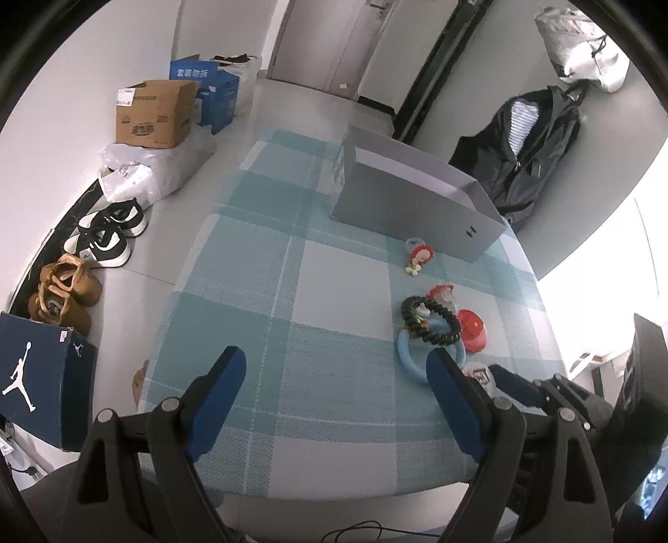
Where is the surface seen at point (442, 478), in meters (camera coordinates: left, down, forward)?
(-0.072, 0.130, 0.124)

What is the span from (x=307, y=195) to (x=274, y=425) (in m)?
0.20

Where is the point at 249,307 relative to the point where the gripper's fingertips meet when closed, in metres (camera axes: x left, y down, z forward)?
(0.054, -0.021, 0.025)

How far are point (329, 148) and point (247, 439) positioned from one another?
13.24 inches

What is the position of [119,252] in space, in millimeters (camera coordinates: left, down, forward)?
(562, -84, 492)

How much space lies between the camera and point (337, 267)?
0.651ft

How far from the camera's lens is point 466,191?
293 millimetres

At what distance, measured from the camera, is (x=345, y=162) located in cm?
21.0

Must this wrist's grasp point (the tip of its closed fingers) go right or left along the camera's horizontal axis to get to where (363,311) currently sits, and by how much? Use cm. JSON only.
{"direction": "right", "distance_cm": 2.0}

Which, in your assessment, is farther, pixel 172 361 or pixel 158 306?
pixel 158 306

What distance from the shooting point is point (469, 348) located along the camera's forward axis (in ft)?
0.63

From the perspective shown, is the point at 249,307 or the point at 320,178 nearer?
the point at 249,307

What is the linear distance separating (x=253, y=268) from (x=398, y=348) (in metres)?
0.12

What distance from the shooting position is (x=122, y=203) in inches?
20.61

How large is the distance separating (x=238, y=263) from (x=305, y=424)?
0.373ft

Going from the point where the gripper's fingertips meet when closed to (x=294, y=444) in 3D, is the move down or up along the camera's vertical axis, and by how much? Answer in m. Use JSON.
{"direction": "down", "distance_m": 0.051}

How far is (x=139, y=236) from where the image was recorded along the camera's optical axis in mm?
586

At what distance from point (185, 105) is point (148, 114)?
13.4 centimetres

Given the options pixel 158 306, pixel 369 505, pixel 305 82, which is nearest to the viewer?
pixel 369 505

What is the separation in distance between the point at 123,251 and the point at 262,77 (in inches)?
87.38

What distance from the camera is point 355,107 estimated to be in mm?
1837

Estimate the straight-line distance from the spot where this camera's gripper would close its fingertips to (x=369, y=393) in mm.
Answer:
44

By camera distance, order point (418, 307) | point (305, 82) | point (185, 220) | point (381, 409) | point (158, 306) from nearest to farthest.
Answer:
point (381, 409)
point (418, 307)
point (158, 306)
point (185, 220)
point (305, 82)

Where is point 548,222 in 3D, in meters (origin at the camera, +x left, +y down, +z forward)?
(-0.460, -0.135, 0.398)

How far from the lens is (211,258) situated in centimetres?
16.4

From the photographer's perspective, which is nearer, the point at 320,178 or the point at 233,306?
the point at 233,306

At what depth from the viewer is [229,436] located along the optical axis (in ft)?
0.36
